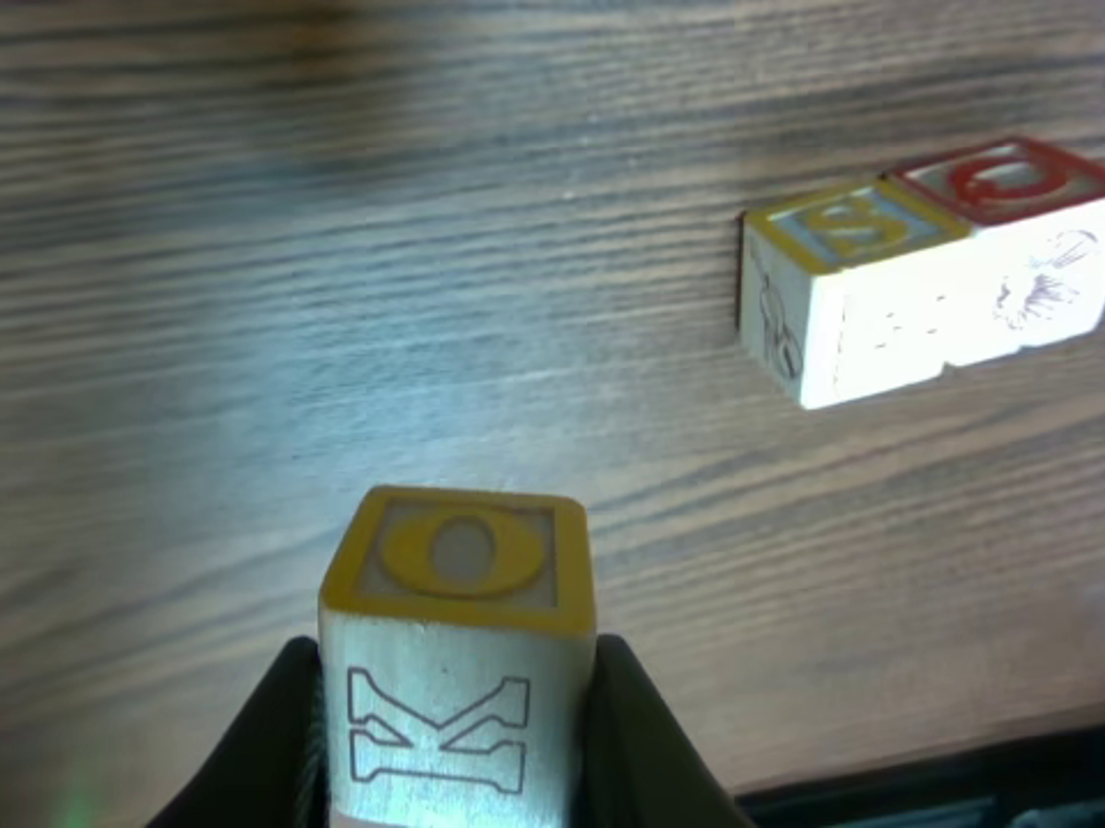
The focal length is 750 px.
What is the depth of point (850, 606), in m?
0.246
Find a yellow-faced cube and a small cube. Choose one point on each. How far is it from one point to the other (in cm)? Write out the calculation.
Yellow-faced cube: at (456, 587), depth ≈ 8.3 cm
Small cube: at (1050, 208), depth ≈ 13.0 cm
Difference in the image plane ≈ 11.9 cm
Depth difference = 13.0 - 8.3 = 4.7 cm
Total distance = √(difference in the image plane² + depth difference²) = √(11.9² + 4.7²) = 12.8 cm
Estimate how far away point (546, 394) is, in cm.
17.5
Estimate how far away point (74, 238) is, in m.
0.138
